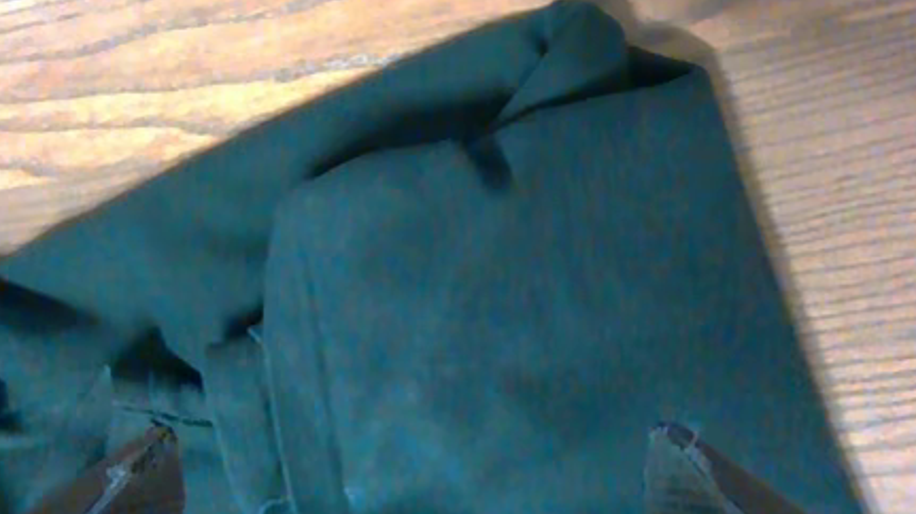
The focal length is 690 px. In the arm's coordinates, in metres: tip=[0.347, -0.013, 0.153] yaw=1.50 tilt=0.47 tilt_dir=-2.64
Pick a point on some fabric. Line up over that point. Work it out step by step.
Fabric: pixel (502, 338)
Spot straight below the gripper: (527, 314)
Gap right in the picture ≈ -0.009 m
Gap up in the picture ≈ -0.009 m
Picture right, in the arm's axes = (cos(yaw), sin(yaw)) = (cos(1.50), sin(1.50)) = (0.071, 0.997)
Picture up, in the arm's axes = (-sin(yaw), cos(yaw)) = (-0.997, 0.071)
Move = gap right × picture right + gap up × picture up = -0.009 × (0.071, 0.997) + (-0.009) × (-0.997, 0.071) = (0.008, -0.010) m
New position = tip + move = (0.347, -0.013) + (0.008, -0.010) = (0.355, -0.023) m
Length of the move = √(0.008² + (-0.010)²) = 0.013 m
Already lined up (within 0.02 m)? 0.013 < 0.02, so yes
